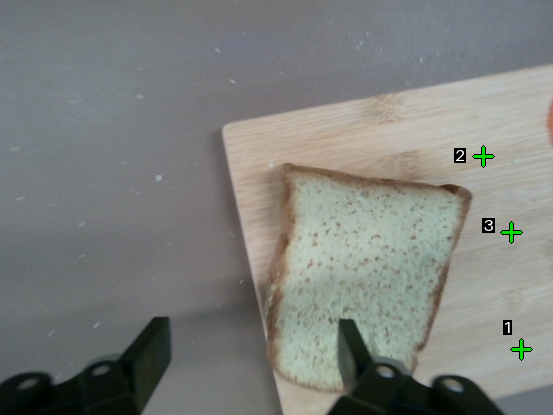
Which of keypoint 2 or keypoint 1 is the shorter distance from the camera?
Keypoint 2
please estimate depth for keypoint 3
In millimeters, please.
Approximately 227 mm
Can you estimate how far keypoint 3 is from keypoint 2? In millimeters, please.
Approximately 58 mm
